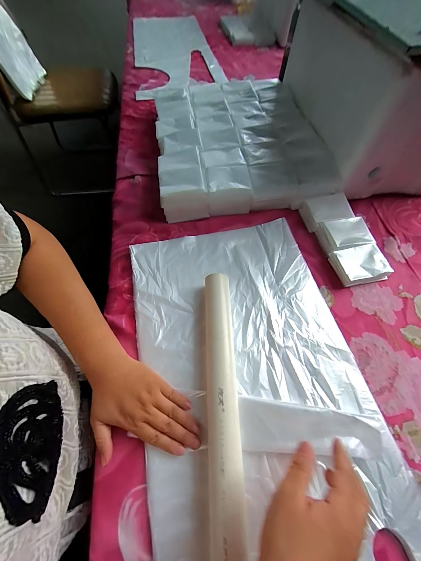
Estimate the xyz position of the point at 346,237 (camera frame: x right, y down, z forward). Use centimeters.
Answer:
(25.1, -7.9, 42.5)

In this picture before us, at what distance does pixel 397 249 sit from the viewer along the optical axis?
444 mm

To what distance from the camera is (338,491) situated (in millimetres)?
198

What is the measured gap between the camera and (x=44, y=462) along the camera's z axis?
0.20 meters

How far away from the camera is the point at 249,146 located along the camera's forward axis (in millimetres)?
503

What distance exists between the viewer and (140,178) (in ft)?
1.78

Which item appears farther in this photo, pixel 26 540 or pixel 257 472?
pixel 257 472

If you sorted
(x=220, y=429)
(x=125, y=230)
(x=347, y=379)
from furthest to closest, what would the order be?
1. (x=125, y=230)
2. (x=347, y=379)
3. (x=220, y=429)

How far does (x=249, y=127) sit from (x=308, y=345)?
1.597 ft

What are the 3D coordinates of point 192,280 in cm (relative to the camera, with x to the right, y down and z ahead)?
(-3.3, 0.0, 40.8)

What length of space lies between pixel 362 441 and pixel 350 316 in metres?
0.18

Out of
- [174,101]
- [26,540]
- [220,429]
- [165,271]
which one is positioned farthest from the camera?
[174,101]

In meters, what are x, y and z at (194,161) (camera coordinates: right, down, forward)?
(-0.032, -0.246, 0.476)

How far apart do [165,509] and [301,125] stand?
684mm

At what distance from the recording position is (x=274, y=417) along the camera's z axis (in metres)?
0.30

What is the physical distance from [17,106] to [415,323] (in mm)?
1643

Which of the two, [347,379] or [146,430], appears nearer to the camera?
[146,430]

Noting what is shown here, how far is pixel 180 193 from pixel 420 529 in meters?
0.56

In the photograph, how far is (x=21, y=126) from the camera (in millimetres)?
1131

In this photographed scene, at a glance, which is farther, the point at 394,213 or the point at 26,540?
the point at 394,213

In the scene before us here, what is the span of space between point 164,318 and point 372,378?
324 mm

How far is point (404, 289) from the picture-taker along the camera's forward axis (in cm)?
40.7

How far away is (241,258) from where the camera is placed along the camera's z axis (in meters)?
0.42
